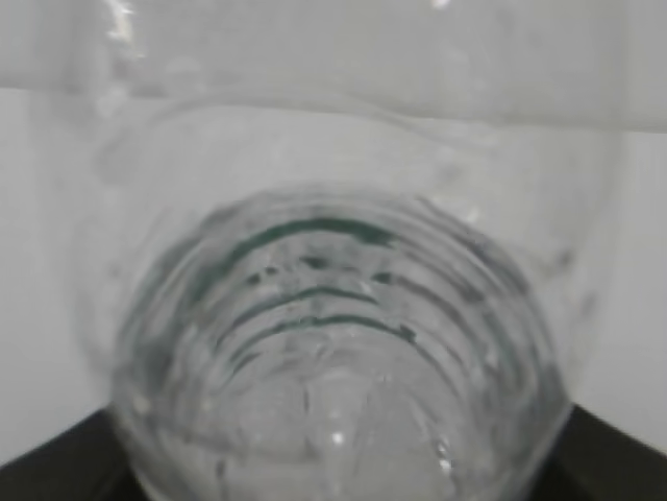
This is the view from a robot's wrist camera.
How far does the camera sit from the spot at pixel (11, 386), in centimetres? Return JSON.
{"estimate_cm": 20.0}
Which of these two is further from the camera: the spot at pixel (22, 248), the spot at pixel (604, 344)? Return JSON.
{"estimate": "spot at pixel (22, 248)"}
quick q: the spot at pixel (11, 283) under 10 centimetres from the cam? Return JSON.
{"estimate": false}
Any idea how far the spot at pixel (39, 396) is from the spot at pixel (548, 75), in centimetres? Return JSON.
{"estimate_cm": 36.0}
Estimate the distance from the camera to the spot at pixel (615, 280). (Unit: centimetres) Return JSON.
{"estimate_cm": 24.7}
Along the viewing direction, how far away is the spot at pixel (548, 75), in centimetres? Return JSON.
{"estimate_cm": 36.8}
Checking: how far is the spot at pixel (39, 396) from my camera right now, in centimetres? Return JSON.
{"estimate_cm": 19.6}
